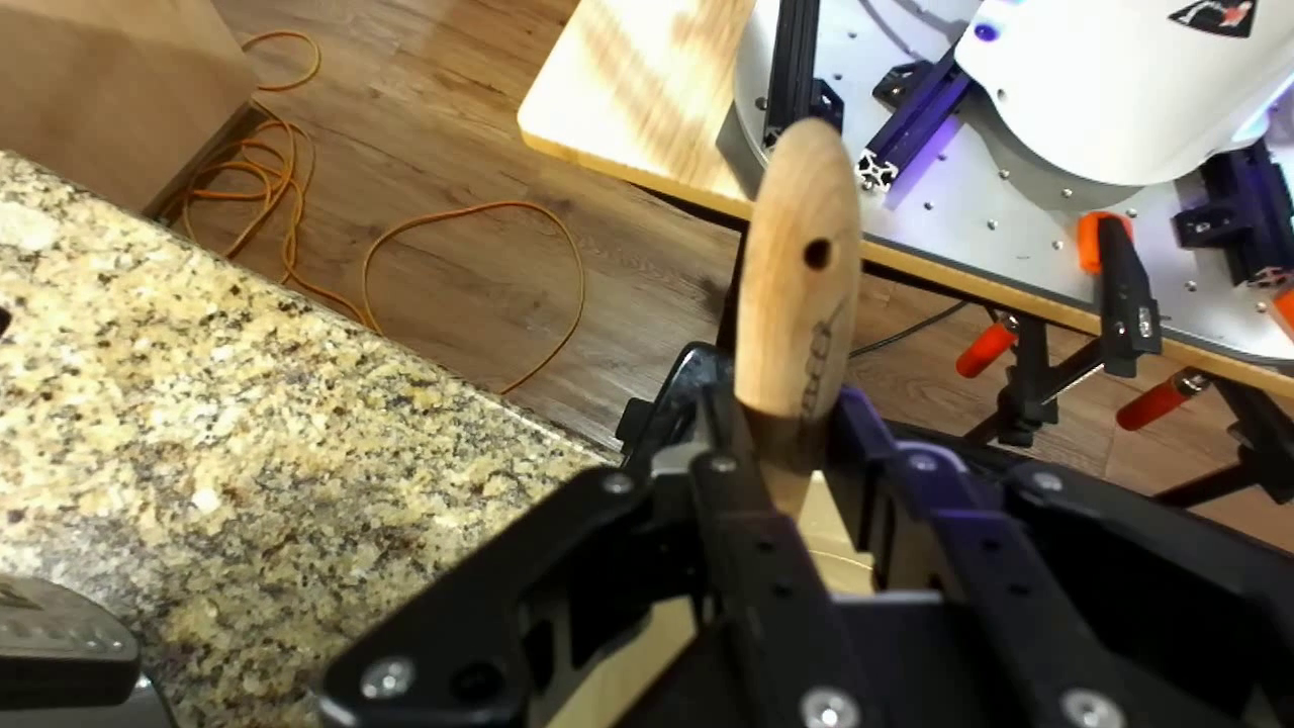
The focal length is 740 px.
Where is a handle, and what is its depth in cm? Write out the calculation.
Pixel: (797, 299)
Edge pixels: (737, 309), (852, 322)
Apparent size = √((852 - 737)² + (322 - 309)²) = 116 px
Actual size ≈ 2.3 cm
Distance = focal length · actual size / apparent size = 740 · 2.3 / 116 = 14.7 cm
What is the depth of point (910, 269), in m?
0.471
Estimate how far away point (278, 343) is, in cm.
46.5
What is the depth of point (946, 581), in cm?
9.6
